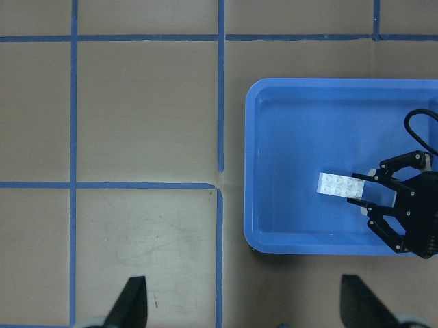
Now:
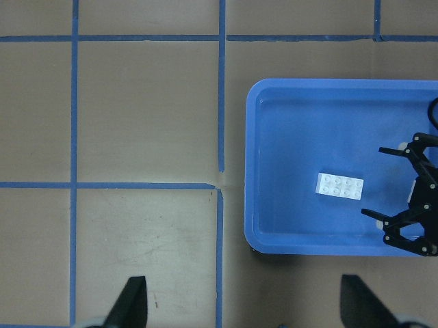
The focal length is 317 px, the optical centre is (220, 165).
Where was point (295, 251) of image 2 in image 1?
[295, 251]
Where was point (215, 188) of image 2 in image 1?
[214, 188]
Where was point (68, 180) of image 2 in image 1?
[68, 180]
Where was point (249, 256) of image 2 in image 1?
[249, 256]
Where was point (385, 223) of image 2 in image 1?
moved
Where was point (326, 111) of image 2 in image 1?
[326, 111]
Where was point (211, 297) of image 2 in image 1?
[210, 297]
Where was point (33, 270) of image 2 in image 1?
[33, 270]
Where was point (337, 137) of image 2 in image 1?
[337, 137]
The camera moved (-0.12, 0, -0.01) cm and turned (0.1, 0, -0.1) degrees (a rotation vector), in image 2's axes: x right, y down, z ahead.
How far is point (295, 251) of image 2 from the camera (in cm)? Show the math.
In image 1: (295, 251)
Lens distortion: small
Corrected for the turn = (295, 251) rotated by (-0.1, 0, 0.1) degrees = (295, 252)
Shift in y = 252 - 251 = 1 px, too small to triangulate
Estimated depth ≈ 47.6 cm
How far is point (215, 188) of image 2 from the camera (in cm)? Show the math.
In image 1: (214, 188)
Lens distortion: small
Corrected for the turn = (214, 188) rotated by (-0.1, 0, 0.1) degrees = (214, 189)
Shift in x = 214 - 215 = -1 px, too small to triangulate
Estimated depth ≈ 51.2 cm
